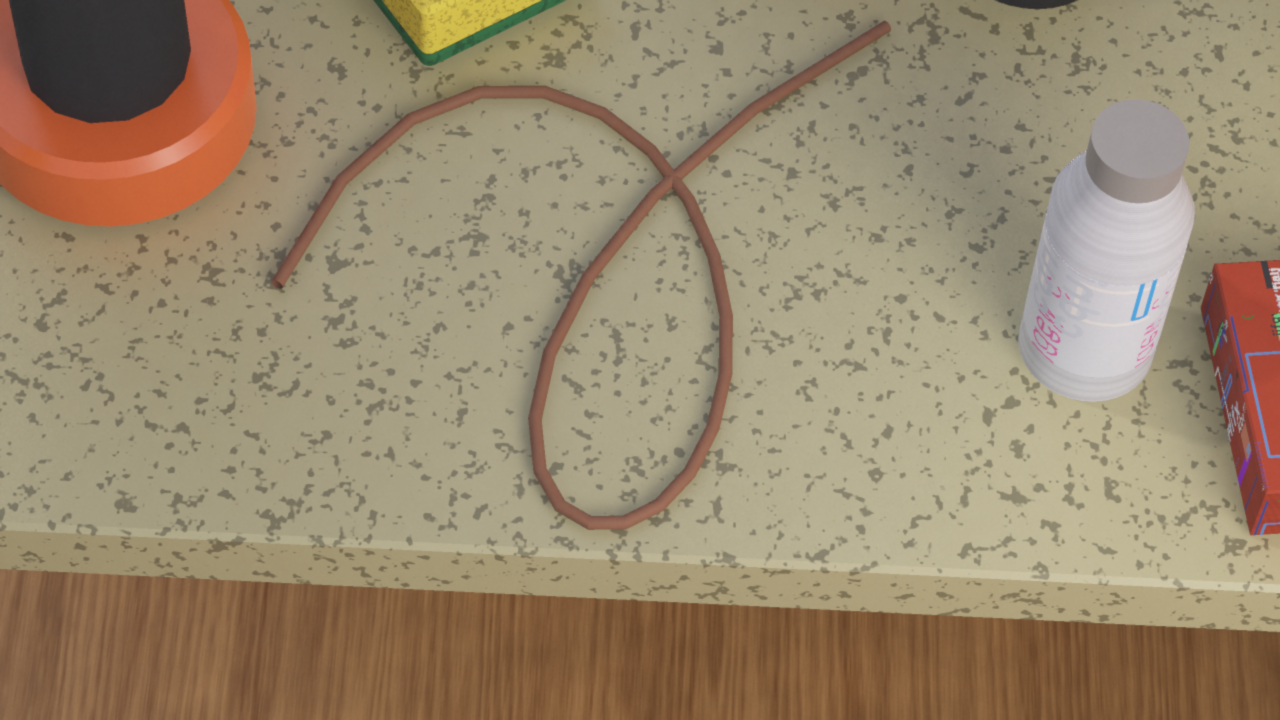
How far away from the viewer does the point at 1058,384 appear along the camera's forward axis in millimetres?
1090

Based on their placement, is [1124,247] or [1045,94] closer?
[1124,247]

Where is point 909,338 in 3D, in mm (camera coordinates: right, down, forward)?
(90, -7, 1105)

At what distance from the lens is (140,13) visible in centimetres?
106.1

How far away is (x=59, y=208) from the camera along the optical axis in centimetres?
110.9

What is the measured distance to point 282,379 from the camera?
108.8 cm

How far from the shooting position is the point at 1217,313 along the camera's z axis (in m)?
1.09

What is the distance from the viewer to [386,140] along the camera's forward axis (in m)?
1.14

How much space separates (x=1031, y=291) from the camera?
3.531 ft

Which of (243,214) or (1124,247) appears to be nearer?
(1124,247)

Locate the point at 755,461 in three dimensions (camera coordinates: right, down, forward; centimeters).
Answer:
(3.8, 3.3, 107.7)

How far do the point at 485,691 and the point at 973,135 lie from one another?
77.1cm

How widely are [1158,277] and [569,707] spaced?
86.0 cm

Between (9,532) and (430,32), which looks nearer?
(9,532)

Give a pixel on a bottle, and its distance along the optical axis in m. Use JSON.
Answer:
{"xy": [1109, 255], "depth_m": 1.025}

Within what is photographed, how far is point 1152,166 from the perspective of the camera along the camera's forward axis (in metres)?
1.00

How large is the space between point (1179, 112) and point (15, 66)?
40.2cm

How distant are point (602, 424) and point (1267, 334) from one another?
8.61 inches
